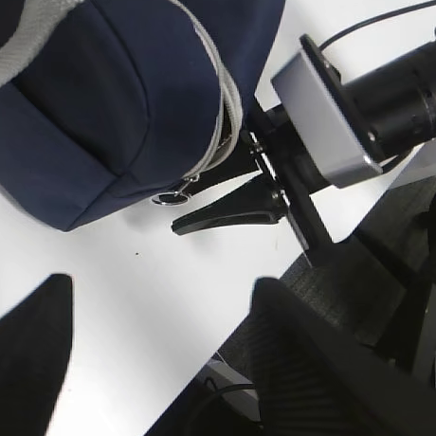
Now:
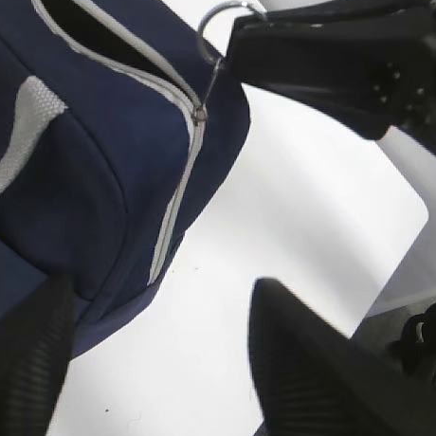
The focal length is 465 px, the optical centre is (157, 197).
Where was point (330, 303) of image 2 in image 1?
hidden
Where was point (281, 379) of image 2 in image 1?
on the gripper
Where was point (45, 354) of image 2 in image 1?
on the gripper
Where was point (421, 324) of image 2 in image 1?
out of view
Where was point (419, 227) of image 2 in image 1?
out of view
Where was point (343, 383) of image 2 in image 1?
on the gripper
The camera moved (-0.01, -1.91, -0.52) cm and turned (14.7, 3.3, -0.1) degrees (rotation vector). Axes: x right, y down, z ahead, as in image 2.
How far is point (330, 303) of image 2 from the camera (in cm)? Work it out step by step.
In image 1: hidden, so can't triangulate
Estimated depth ≈ 46.6 cm
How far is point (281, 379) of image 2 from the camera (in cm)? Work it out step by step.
In image 1: it moves with the camera, so can't triangulate
Estimated depth ≈ 9.6 cm
